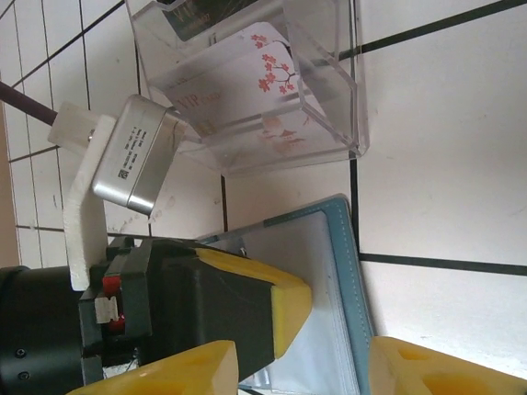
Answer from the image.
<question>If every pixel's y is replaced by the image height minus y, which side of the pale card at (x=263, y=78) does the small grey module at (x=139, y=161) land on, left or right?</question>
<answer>Left</answer>
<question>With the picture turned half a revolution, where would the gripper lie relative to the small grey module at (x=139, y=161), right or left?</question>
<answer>Left</answer>
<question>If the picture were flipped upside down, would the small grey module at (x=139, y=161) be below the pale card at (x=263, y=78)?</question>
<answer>No</answer>
